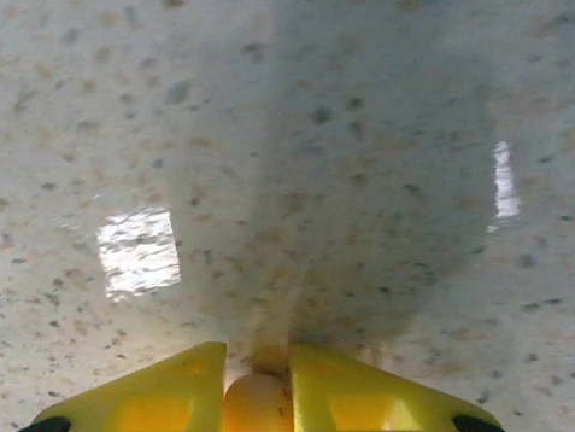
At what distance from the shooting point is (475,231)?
0.240ft

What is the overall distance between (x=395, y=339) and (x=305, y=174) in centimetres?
3.7

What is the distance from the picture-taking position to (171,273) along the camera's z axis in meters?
0.085

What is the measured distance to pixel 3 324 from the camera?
0.320ft

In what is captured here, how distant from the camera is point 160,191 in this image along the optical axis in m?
0.075

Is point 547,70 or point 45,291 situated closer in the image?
point 547,70

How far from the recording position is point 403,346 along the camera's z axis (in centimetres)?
8.7

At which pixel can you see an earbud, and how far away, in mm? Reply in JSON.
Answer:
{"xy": [257, 419], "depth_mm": 88}

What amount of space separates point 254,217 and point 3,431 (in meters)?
0.100

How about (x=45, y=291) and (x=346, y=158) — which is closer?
(x=346, y=158)

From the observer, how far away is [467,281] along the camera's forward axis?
78mm

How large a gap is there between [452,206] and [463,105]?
1.6 centimetres

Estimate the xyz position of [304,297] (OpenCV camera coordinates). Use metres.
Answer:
(0.003, 0.014, 0.084)

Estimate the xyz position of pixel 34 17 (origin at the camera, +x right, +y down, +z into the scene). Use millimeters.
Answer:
(-35, -28, 62)

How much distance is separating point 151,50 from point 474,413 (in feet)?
0.218

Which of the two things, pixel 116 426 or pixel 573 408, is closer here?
pixel 116 426

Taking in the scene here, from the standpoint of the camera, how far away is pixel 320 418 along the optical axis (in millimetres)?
65

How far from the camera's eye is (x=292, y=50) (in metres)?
0.061
